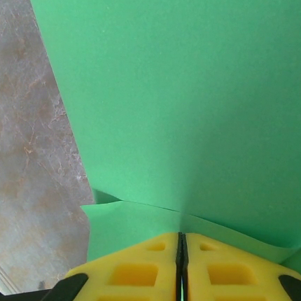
camera to the sheet @ column 188, row 81 distance pls
I need it in centimeters. Tell me briefly.
=> Looks like 7.1 cm.
What two moves in the plane perpendicular to the gripper's axis would put the TCP in line with the sheet @ column 188, row 81? I need it in centimeters. Answer in a sentence.
=> Move 0.1 cm to the right and 5.5 cm up to align with the sheet @ column 188, row 81.
